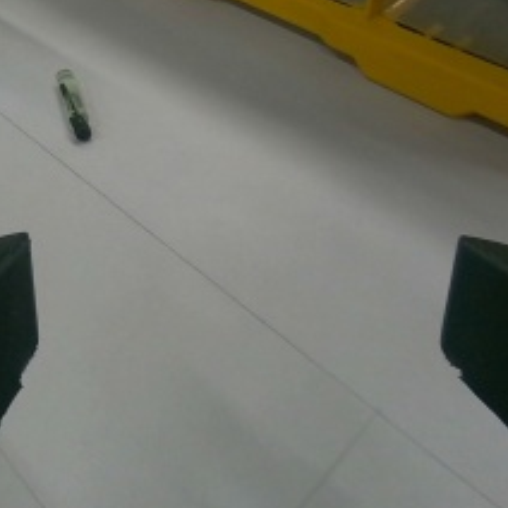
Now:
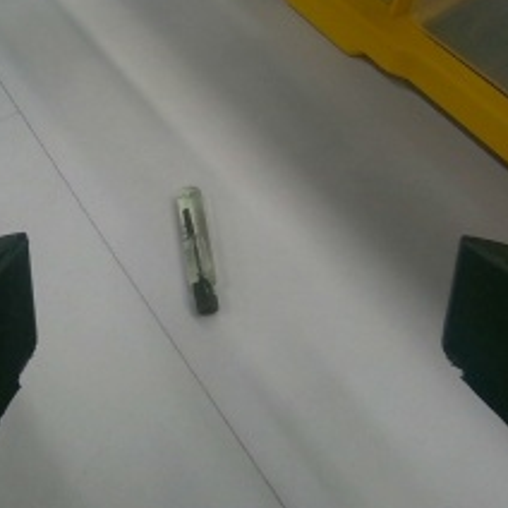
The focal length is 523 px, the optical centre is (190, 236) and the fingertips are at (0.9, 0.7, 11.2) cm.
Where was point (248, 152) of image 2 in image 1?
[109, 52]
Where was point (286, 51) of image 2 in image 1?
out of view
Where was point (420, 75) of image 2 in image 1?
out of view
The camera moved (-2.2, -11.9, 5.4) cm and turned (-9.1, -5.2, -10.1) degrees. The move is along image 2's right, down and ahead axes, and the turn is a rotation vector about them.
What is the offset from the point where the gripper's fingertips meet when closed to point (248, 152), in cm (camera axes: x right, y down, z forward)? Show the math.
Same point in image 1: (109, 52)
Lens distortion: small
With the camera's turn undone = (109, 52) rotated by (9.1, 5.2, 10.1) degrees = (196, -54)
Parallax in y = -54 - 152 = -206 px
Pixels from centre = -54 - 236 = -290 px
Depth = (focal length * move down - pixels from centre * move ahead) / parallax = (523 * (-11.9) - (-290) * 5.4) / (-206) = (-6223.7 - (-1566)) / (-206) = -4657.7 / (-206) = 22.6 cm
Right of the camera = (x - centre x) * depth / focal length = (248 - 190) * 22.6 / 523 = 2.5 cm
Down from the camera = (y - centre y) * depth / focal length = (152 - 236) * 22.6 / 523 = -3.6 cm
From the fingertips = (right, down, depth) - fingertips = (2.5, -3.6, 22.6) - (0.9, 0.7, 11.2) = (1.6, -4.3, 11.4) cm
Would the fingertips close on that exact spot? no
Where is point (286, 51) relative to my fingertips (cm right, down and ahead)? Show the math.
Same point in image 1: out of view, so can't triangulate
Depth: about 25.5 cm
Right of the camera = (x - centre x) * depth / focal length = (286 - 190) * 25.5 / 523 = 4.7 cm
Down from the camera = (y - centre y) * depth / focal length = (51 - 236) * 25.5 / 523 = -9.0 cm
From the fingertips = (right, down, depth) - fingertips = (4.7, -9.0, 25.5) - (0.9, 0.7, 11.2) = (3.8, -9.7, 14.3) cm
Would the fingertips close on that exact spot? no
